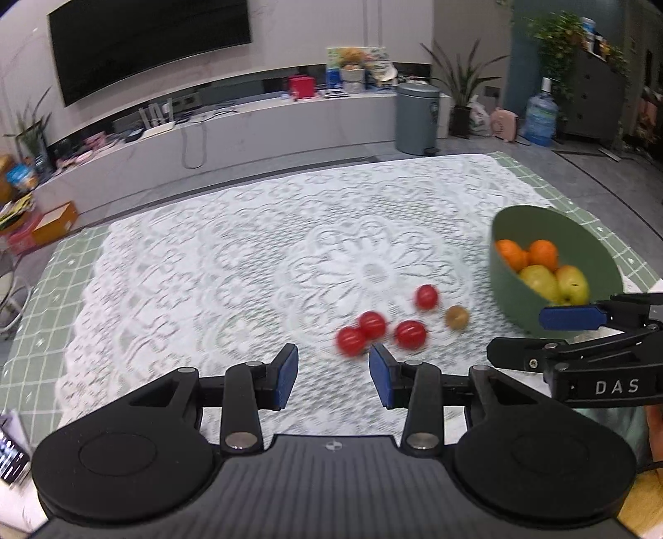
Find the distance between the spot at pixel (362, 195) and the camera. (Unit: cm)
54 cm

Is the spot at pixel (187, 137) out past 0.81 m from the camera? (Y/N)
Y

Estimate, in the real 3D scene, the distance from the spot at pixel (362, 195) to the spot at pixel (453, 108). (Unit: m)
1.80 m

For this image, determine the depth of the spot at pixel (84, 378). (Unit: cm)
28 cm

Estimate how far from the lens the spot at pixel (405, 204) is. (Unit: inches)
20 in

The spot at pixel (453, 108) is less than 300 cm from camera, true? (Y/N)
Y

